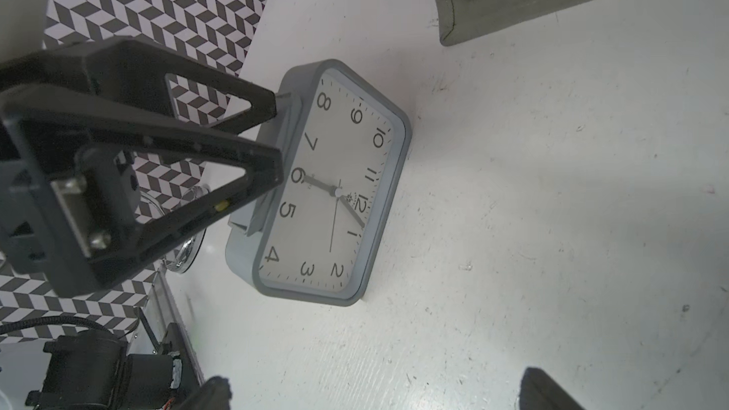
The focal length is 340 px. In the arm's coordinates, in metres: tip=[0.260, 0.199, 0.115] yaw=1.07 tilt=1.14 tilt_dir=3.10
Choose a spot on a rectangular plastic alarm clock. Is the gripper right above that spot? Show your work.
Rectangular plastic alarm clock: pixel (332, 183)
Going straight down, the gripper lands at: (514, 396)
Offset right in the image: about -0.072 m
Offset up in the image: about 0.115 m
Image right, in the arm's axes = (cos(yaw), sin(yaw)) = (cos(1.07), sin(1.07)) = (0.480, 0.877)
Image up, in the arm's axes = (-sin(yaw), cos(yaw)) = (-0.877, 0.480)
Move = offset right * image right + offset up * image up = -0.072 * (0.480, 0.877) + 0.115 * (-0.877, 0.480) = (-0.135, -0.008) m
New position = tip + move = (0.260, 0.199) + (-0.135, -0.008) = (0.125, 0.191) m
Distance to move = sqrt((-0.135)^2 + (-0.008)^2) = 0.135 m
Lined up (within 0.02 m)? 0.135 >= 0.02, so no
